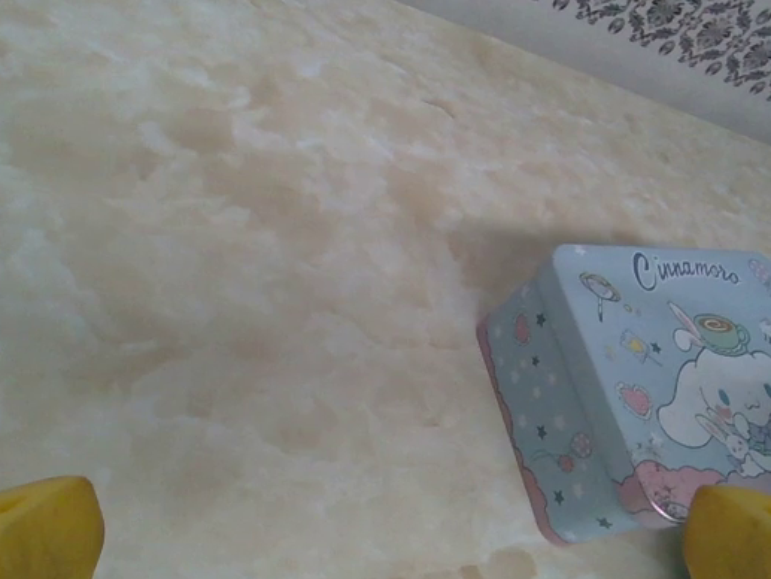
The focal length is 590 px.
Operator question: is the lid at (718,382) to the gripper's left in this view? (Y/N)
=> N
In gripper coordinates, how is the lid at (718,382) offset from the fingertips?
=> 6.0 in right, 3.3 in down, 6.3 in forward
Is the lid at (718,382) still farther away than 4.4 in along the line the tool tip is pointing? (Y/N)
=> Y
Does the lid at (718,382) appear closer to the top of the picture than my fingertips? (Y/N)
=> Y
